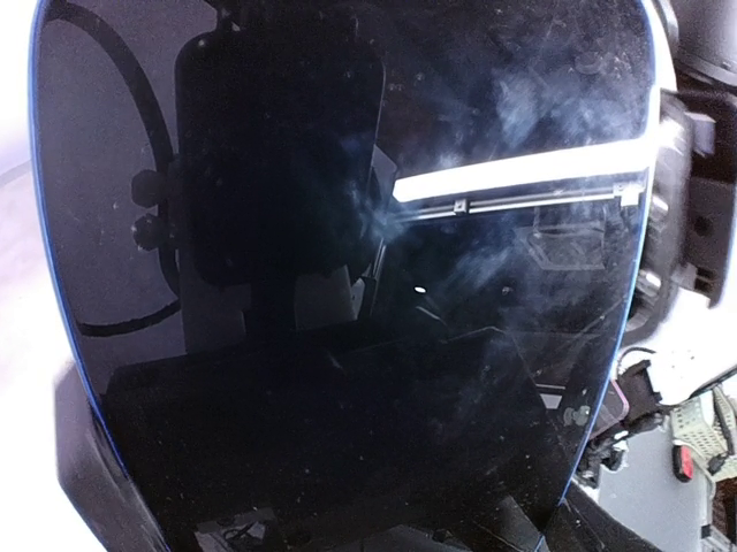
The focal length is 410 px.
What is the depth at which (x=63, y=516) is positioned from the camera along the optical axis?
196 mm

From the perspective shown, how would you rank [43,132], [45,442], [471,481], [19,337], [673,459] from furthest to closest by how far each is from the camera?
[673,459], [19,337], [45,442], [471,481], [43,132]

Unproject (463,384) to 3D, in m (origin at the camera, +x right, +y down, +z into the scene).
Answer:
(0.012, 0.014, 0.050)

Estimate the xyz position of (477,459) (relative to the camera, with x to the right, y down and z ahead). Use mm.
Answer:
(16, 27, 55)

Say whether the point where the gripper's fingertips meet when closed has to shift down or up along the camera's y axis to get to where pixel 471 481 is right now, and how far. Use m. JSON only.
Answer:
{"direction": "up", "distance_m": 0.019}

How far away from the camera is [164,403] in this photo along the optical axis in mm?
43

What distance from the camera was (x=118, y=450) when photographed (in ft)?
0.143

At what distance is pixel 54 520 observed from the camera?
19.0cm

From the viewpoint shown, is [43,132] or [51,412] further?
[51,412]

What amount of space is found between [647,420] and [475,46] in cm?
54.4

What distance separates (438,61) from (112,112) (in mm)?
33

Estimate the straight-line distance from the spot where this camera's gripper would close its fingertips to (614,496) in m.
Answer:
0.579

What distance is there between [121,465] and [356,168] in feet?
0.161

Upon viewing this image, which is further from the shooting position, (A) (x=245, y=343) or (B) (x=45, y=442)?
(B) (x=45, y=442)

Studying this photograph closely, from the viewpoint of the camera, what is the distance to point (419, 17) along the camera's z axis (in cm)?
3.5

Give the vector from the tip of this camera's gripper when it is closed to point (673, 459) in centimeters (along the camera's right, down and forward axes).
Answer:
(59.6, 30.9, 49.3)

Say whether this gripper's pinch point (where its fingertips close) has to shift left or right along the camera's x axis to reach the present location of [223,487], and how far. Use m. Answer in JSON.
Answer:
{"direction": "left", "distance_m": 0.021}

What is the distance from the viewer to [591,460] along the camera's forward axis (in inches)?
18.25

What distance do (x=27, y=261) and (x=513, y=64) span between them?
0.405 metres

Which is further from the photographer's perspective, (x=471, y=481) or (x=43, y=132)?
(x=471, y=481)

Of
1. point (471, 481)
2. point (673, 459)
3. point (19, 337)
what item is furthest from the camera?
point (673, 459)

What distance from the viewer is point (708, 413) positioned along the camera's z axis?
0.575m

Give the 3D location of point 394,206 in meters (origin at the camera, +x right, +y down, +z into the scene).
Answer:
(0.003, -0.007, 0.042)

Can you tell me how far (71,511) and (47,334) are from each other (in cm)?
14.4

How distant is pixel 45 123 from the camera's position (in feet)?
0.100

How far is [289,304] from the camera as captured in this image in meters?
0.043

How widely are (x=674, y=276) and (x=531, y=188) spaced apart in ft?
0.303
